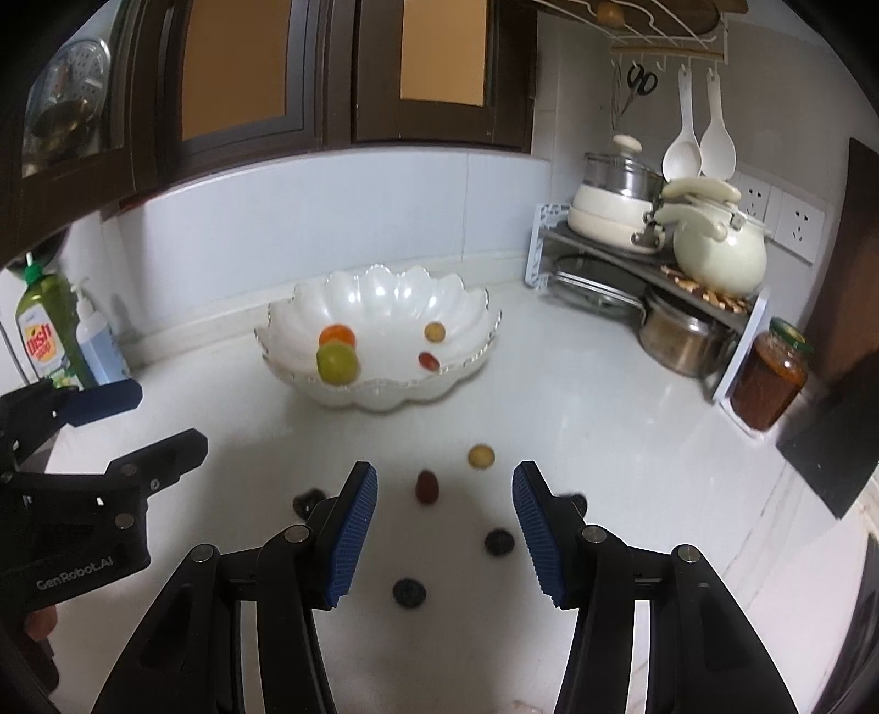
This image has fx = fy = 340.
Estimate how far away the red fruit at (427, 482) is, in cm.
28.3
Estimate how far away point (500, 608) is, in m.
0.20
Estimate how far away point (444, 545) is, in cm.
23.6
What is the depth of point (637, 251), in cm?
42.8
